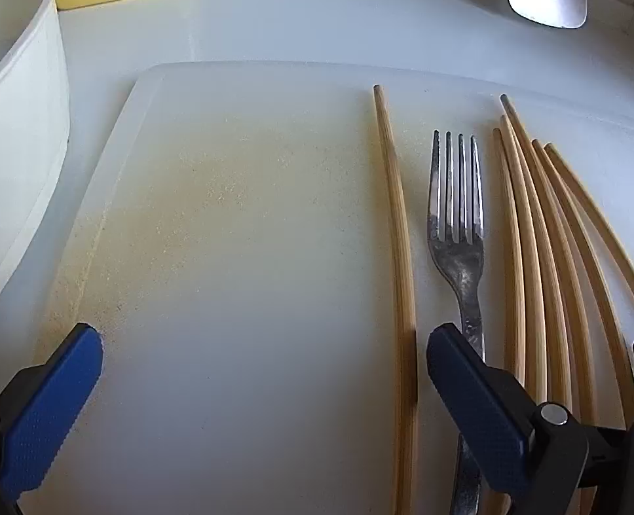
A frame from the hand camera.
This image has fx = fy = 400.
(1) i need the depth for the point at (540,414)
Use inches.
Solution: 2.8 inches or so.
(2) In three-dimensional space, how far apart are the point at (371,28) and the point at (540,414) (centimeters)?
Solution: Close to 25.1 centimeters.
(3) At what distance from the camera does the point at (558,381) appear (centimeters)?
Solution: It's 11.4 centimeters away.
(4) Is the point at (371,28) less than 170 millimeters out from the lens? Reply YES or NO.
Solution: NO
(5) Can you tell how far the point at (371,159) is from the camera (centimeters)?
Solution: Close to 16.2 centimeters.
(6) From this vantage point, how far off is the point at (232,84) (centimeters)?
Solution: Its depth is about 18.2 centimeters.
